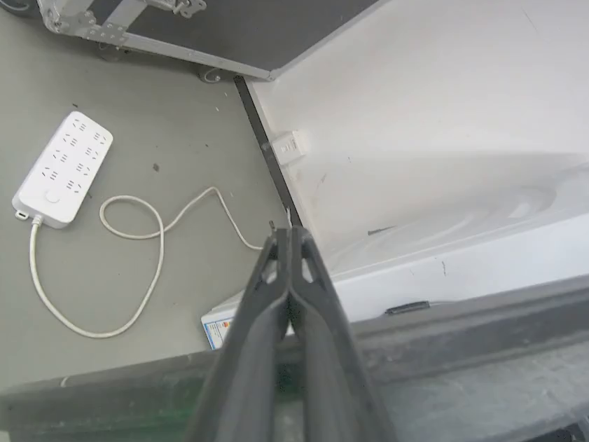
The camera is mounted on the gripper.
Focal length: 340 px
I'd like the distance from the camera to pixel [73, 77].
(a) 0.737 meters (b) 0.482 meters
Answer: a
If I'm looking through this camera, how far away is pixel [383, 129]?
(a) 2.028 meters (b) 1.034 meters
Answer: b
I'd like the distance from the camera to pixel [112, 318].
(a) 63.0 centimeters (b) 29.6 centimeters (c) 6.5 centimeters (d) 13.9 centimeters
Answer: a
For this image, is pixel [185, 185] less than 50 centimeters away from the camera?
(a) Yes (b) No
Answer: b
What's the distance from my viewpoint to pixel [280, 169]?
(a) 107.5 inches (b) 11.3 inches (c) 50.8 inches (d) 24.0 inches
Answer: c
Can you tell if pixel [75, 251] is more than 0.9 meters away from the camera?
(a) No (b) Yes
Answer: a
